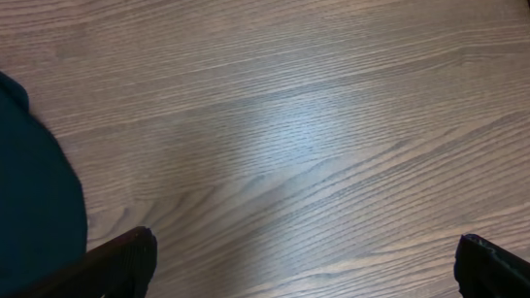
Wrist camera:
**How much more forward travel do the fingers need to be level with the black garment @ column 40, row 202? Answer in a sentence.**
The along-axis distance from the fingertips to the black garment @ column 40, row 202 works out to 18.0cm.

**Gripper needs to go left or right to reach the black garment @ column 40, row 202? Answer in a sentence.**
With respect to the fingers, the black garment @ column 40, row 202 is located on the left.

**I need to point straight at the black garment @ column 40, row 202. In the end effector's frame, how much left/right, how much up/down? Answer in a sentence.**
In the end effector's frame, pointing the fingers straight at the black garment @ column 40, row 202 calls for a shift of 26.9cm left and 12.8cm down.

